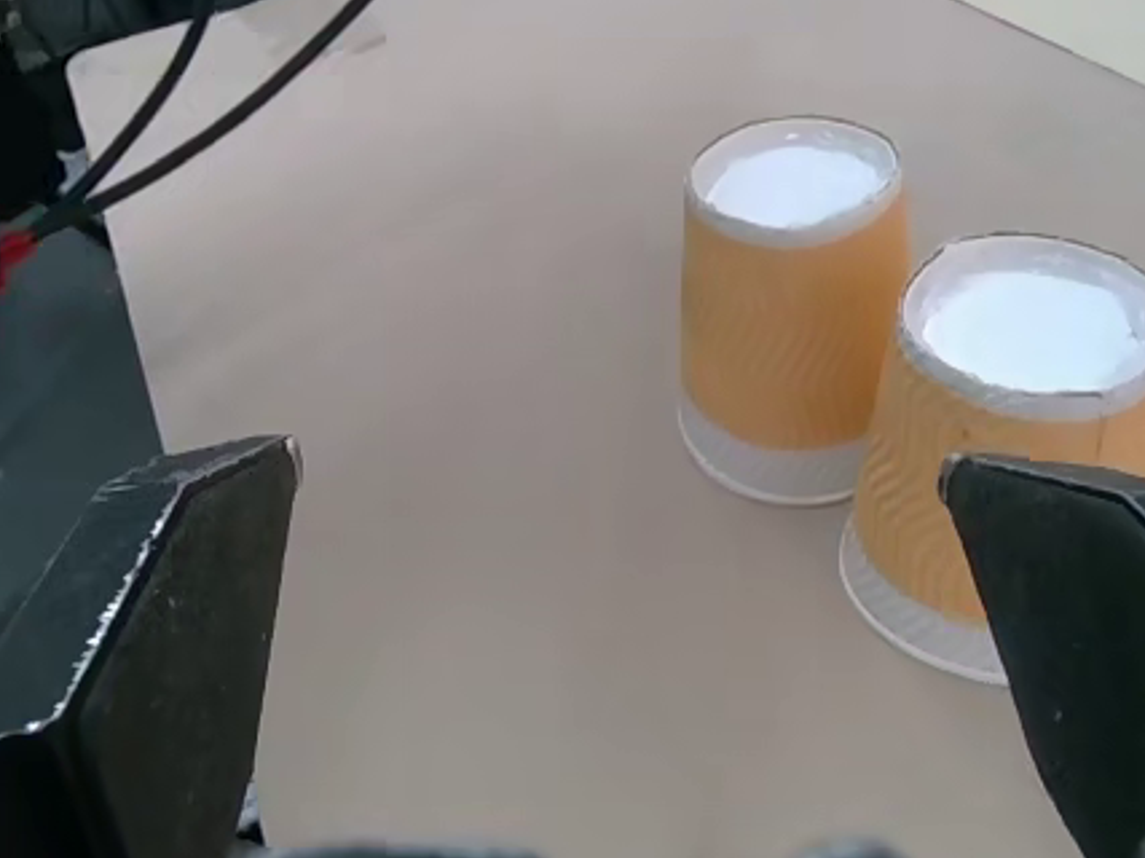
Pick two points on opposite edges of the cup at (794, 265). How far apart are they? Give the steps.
Real size ≈ 10.3 cm
Opposite edges: (782, 501), (803, 118)
Size in the image = √((803 - 782)² + (501 - 118)²) = 384 px
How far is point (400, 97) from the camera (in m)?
0.52
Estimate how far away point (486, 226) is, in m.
0.42
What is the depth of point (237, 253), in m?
0.43
